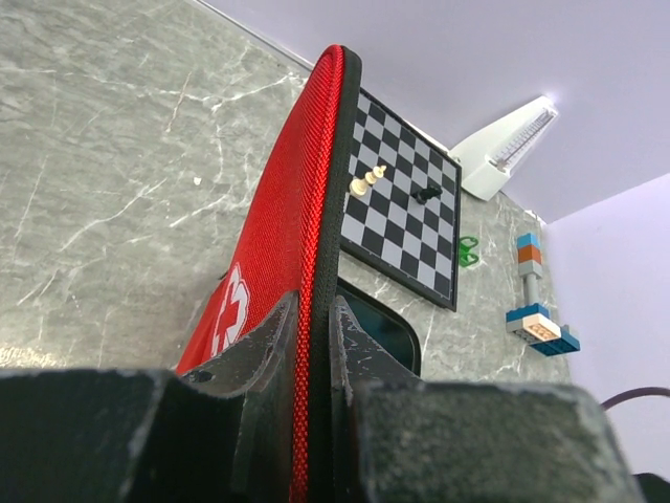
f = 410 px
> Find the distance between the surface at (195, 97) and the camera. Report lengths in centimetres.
51.1 centimeters
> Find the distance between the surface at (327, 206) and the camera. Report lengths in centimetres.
14.3 centimeters
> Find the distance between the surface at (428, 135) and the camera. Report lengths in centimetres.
82.3 centimeters
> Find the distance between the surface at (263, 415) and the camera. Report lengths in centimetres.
6.8 centimeters
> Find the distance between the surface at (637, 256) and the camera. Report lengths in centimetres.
80.9 centimeters
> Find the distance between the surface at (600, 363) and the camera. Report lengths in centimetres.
79.8 centimeters
